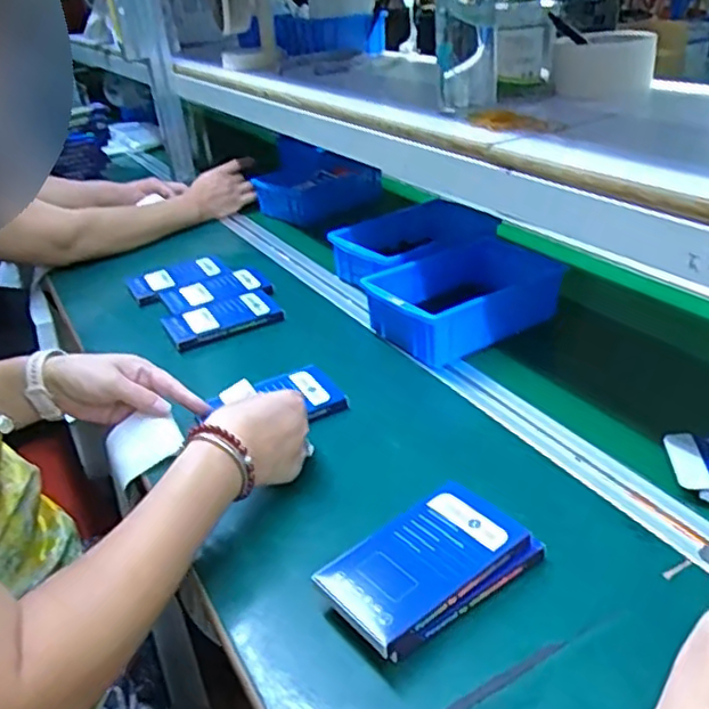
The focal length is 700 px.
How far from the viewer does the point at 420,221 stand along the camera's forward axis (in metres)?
0.948

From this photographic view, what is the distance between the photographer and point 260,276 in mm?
941

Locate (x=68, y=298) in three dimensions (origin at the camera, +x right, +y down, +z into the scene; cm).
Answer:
(-42.1, -8.3, 103.9)

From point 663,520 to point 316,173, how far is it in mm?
896

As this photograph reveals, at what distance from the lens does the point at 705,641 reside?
38.4cm

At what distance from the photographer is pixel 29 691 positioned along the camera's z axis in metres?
0.383

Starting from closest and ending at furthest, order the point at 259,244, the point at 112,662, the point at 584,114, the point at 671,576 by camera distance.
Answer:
the point at 112,662 < the point at 671,576 < the point at 584,114 < the point at 259,244

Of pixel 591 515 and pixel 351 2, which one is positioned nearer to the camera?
pixel 591 515

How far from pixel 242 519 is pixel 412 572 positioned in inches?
6.76

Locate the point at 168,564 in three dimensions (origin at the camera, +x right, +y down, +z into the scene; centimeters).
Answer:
(-12.2, 13.8, 46.2)

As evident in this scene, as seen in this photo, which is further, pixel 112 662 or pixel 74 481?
pixel 74 481

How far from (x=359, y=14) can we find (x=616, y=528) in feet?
3.204

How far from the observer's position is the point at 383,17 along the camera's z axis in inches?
45.50

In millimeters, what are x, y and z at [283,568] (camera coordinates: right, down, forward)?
(-54, 161, 531)

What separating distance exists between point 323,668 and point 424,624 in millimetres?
70

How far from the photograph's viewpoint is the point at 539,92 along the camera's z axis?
2.464 feet

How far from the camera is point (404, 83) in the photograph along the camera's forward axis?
108.2 cm

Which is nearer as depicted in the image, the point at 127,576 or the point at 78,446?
the point at 127,576

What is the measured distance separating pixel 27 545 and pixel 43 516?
0.229 feet

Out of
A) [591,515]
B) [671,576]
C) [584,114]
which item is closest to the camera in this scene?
[671,576]

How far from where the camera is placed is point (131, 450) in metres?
0.656

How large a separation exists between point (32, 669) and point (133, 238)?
841 mm

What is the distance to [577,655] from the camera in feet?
1.426
